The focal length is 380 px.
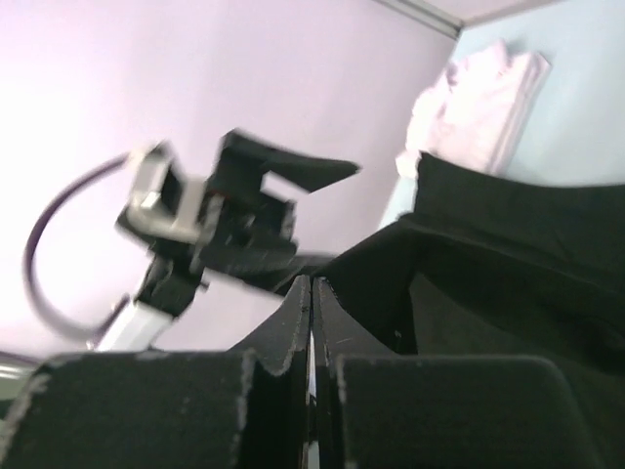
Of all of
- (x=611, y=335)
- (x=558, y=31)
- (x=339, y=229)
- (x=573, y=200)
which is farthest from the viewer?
(x=339, y=229)

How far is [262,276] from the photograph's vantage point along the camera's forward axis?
1.116 ft

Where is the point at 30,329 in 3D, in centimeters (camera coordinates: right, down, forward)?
(-65.7, 21.2, 86.6)

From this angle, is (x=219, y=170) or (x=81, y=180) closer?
(x=219, y=170)

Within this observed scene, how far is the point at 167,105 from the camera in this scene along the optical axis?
756 millimetres

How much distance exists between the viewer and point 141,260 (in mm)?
852

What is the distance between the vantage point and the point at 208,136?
31.09 inches

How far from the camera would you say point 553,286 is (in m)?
0.39

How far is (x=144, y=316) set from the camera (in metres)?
0.47

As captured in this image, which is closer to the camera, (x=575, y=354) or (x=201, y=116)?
(x=575, y=354)

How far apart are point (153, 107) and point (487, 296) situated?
0.69m

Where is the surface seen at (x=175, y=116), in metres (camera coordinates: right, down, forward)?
(-0.286, -0.243, 0.766)

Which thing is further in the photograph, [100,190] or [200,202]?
[100,190]

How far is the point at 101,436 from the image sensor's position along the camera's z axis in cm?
3.0

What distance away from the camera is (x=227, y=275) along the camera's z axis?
0.33m

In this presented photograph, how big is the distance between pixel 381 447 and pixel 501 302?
46.7cm

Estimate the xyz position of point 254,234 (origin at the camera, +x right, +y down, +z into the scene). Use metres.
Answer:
(-0.060, -0.002, 0.366)

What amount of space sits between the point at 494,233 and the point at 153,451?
0.51 metres

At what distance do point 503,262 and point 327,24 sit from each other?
1.926ft

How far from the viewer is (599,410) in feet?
1.03

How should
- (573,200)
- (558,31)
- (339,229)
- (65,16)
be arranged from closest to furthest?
(573,200)
(558,31)
(65,16)
(339,229)

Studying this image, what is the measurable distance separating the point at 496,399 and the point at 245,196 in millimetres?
349

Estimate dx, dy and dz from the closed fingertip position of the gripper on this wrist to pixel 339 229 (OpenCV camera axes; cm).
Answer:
(5.4, -3.6, 76.6)

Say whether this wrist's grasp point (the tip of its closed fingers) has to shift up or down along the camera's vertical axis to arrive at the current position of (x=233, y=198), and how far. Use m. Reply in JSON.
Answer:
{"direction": "up", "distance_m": 0.053}

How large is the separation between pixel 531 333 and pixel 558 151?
0.21 meters

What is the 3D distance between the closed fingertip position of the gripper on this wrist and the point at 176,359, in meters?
0.12

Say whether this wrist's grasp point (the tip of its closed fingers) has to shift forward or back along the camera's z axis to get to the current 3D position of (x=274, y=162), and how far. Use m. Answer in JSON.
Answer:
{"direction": "forward", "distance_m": 0.218}
